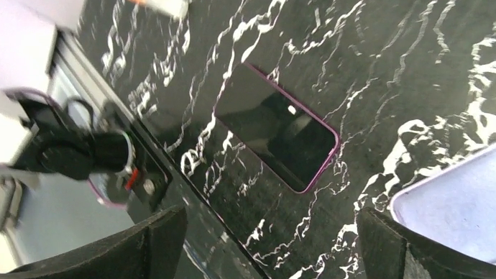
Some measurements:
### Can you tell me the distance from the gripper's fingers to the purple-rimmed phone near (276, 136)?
7.1 in.

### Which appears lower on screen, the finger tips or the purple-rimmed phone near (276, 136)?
The finger tips.

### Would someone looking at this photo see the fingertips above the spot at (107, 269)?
Yes.

